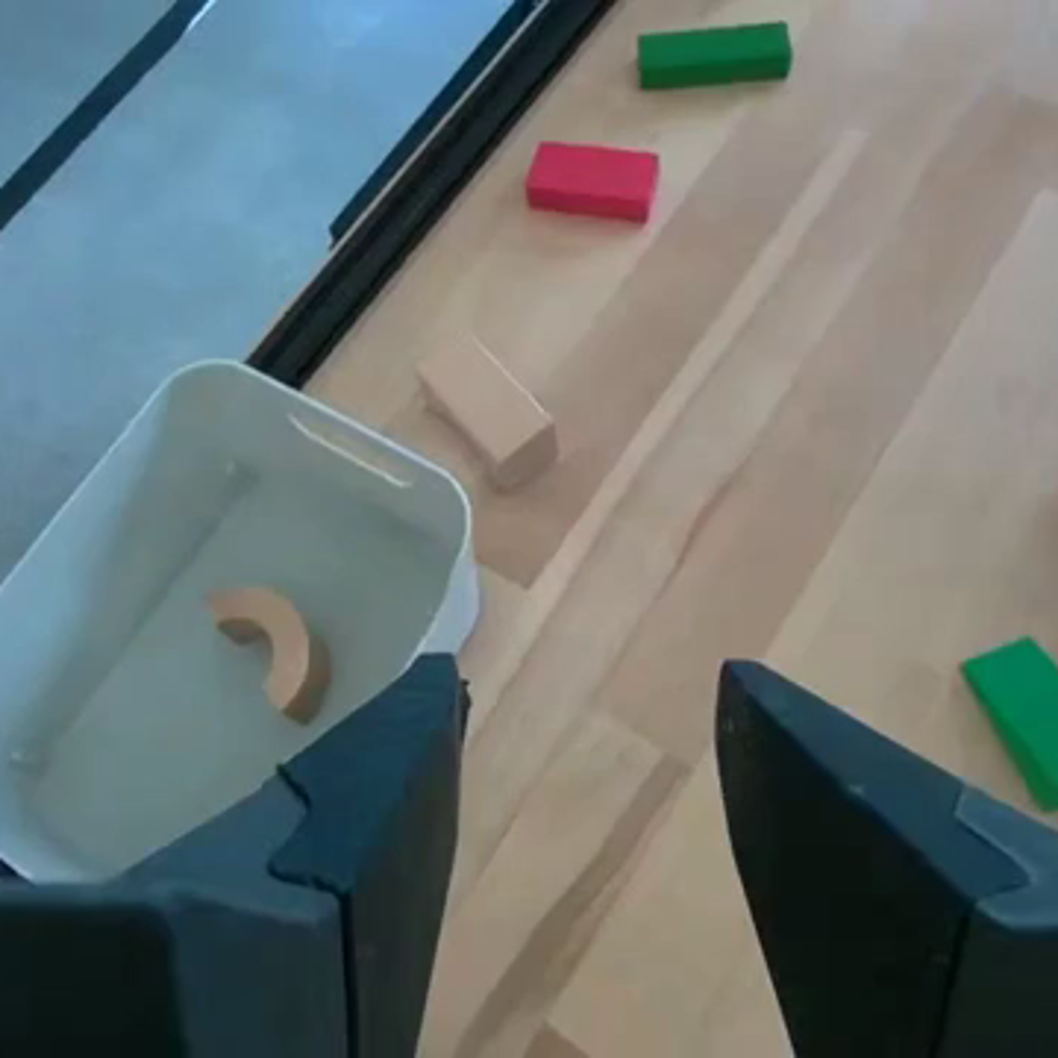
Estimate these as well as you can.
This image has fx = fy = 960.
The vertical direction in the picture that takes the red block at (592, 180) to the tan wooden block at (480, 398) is down.
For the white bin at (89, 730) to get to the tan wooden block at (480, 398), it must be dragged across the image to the right.
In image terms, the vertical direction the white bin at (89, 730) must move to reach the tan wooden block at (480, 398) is up.
